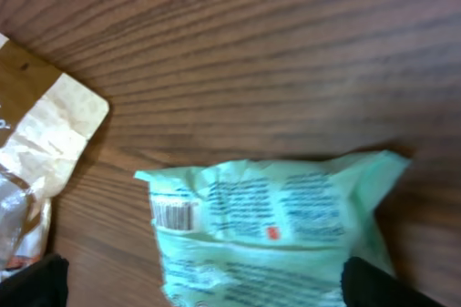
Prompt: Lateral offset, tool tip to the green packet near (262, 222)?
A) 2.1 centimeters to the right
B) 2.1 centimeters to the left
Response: A

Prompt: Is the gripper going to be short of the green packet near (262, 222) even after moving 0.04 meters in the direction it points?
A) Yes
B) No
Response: B

